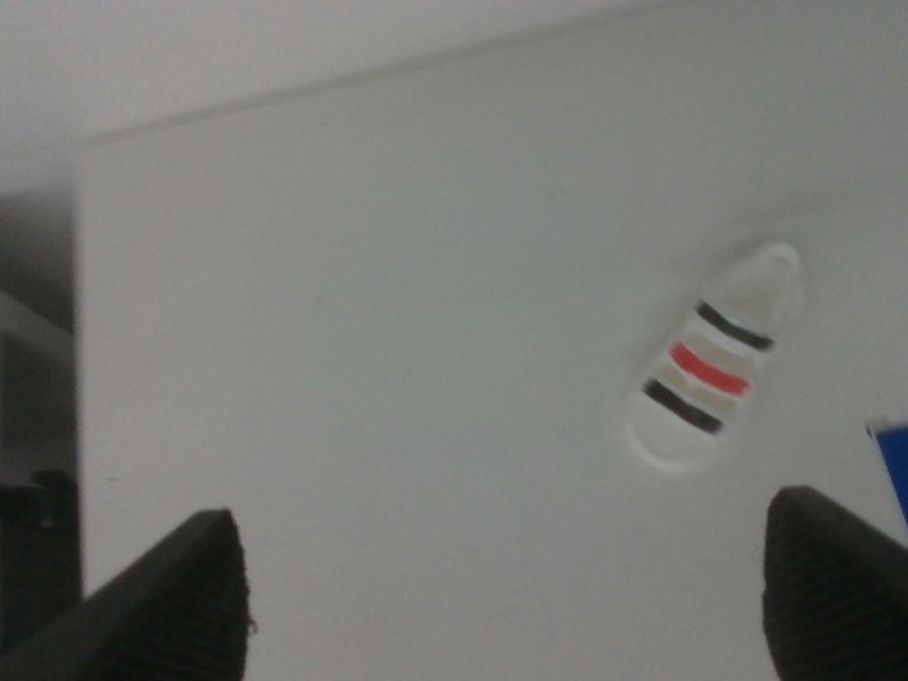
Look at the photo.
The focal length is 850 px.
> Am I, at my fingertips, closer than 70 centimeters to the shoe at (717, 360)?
Yes.
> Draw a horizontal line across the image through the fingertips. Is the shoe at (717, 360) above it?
Yes.
